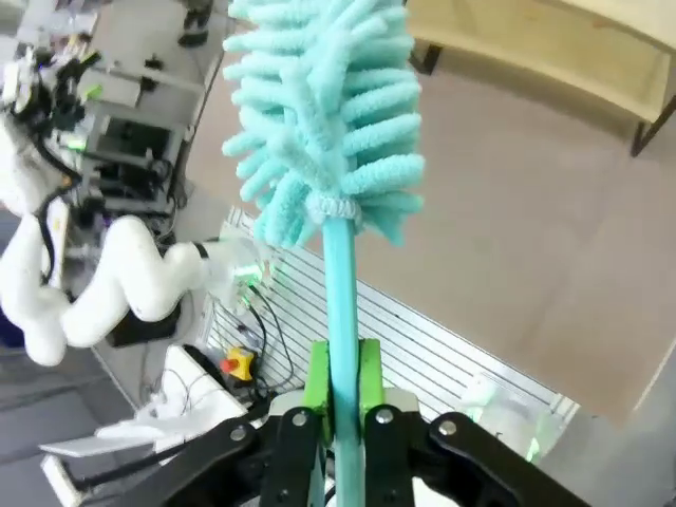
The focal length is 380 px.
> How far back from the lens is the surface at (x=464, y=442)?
Maybe 8.7 centimeters.
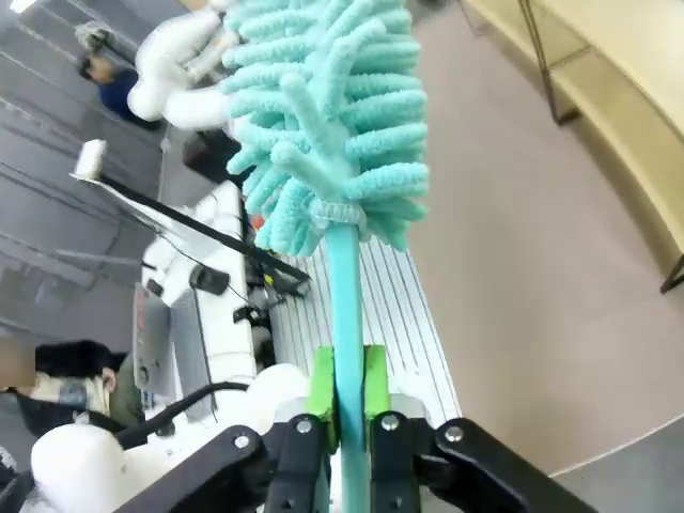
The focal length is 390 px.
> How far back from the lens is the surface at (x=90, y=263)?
Maybe 307.9 centimeters.
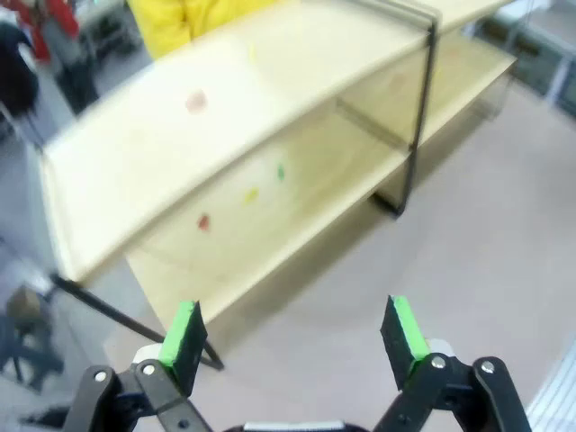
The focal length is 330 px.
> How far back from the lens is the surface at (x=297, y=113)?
Maybe 24.6 centimeters.
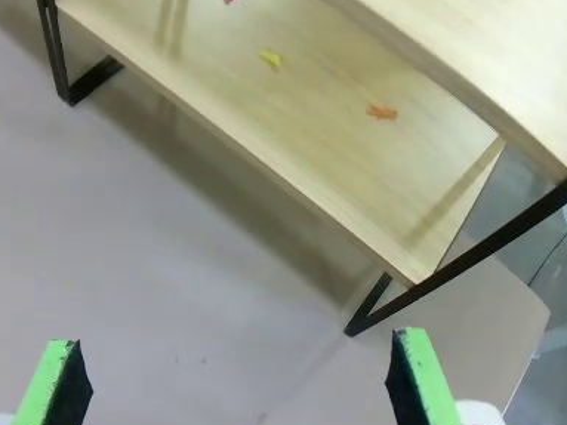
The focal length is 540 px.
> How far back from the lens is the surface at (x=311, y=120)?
Maybe 42.8 centimeters.
